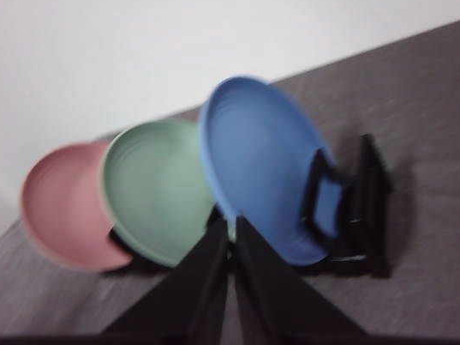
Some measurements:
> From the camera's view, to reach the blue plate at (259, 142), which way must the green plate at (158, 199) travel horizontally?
Right.
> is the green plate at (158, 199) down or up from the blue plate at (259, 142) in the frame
Down.
